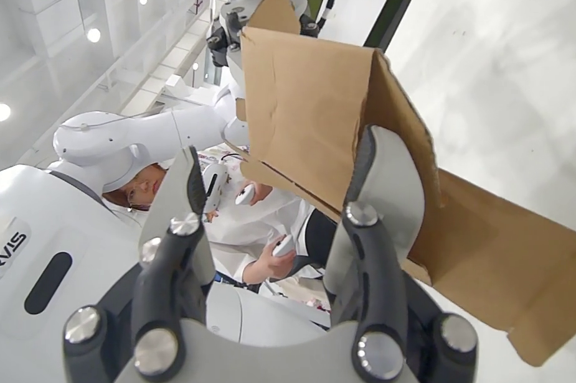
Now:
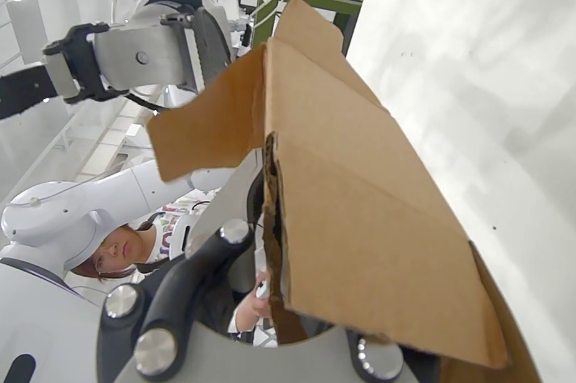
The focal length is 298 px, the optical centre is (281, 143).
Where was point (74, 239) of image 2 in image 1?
[114, 165]
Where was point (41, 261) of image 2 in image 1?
[84, 179]
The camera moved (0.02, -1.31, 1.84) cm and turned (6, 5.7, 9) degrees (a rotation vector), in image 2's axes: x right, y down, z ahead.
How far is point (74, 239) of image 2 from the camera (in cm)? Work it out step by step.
Same point in image 1: (114, 165)
Lens distortion: too large to triangulate
Depth ~ 45.3 cm
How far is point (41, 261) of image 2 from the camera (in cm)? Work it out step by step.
Same point in image 1: (84, 179)
Lens distortion: too large to triangulate
Depth ~ 40.3 cm
